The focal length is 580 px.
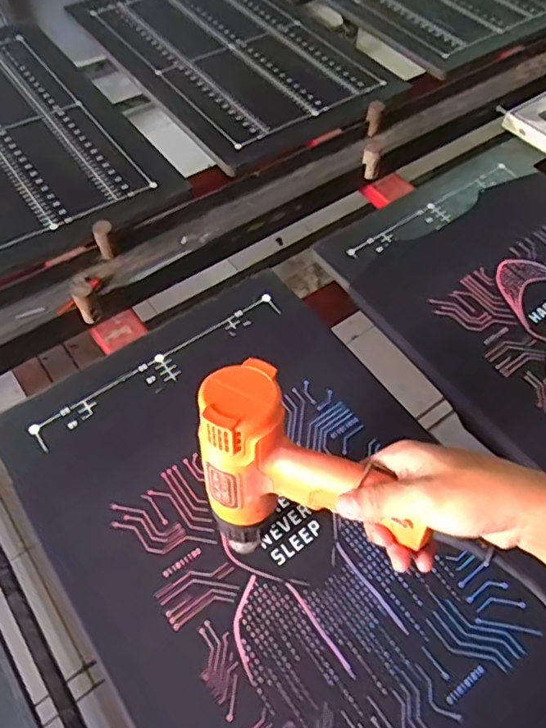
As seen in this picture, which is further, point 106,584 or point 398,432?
point 398,432

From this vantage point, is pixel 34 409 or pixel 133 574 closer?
pixel 133 574

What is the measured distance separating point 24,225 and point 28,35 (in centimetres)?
56.3

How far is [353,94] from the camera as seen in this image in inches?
41.54

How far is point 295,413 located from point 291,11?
3.140ft

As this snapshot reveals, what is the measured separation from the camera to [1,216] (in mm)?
826

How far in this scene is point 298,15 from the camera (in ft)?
3.91

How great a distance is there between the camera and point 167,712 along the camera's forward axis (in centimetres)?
51.7

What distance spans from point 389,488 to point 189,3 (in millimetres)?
1197

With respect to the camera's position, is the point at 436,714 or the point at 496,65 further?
the point at 496,65

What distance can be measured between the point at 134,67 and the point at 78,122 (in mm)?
175

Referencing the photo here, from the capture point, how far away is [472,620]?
0.57m

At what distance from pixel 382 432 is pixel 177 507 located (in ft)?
0.79

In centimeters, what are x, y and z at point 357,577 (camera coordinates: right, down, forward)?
(8.3, 21.0, 58.3)

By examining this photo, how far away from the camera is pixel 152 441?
2.143ft

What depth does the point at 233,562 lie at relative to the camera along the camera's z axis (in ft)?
1.92

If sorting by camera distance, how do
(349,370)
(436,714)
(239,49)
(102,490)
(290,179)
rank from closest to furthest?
(436,714) → (102,490) → (349,370) → (290,179) → (239,49)

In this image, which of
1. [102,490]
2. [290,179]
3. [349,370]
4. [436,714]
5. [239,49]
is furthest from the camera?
[239,49]

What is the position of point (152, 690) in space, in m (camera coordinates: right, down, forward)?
(-0.106, 0.286, 0.524)

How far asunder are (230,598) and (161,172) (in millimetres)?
636

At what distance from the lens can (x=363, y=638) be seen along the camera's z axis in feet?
1.82

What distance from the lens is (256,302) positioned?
767 mm

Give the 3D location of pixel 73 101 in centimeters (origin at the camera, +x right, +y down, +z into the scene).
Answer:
(-35.3, -46.4, 100.5)
